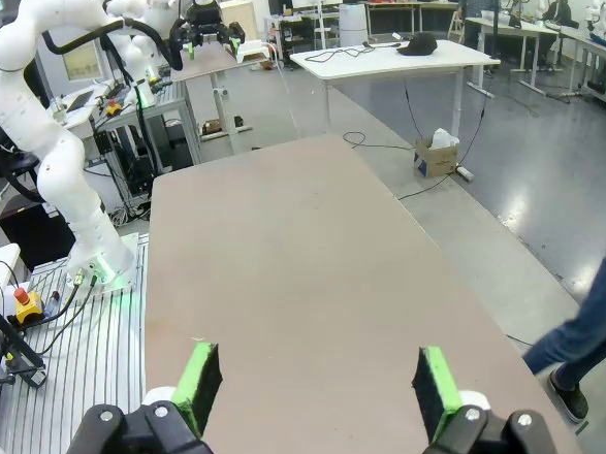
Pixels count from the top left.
- range the bare table @ x=304, y=268 to point x=566, y=206 (feet): 7.8
- depth difference (point x=566, y=206 farther than the bare table @ x=304, y=268) (feet): 4.7
- point x=524, y=62 range from camera (feet): 14.3
- 3D distance between point x=115, y=85 and point x=116, y=164 (feet): 2.9
- depth to point x=115, y=85 (feet): 8.9
- Euclidean distance point x=524, y=62 to point x=70, y=261 (feet): 19.0
- depth at point x=466, y=285 (feet): 2.1
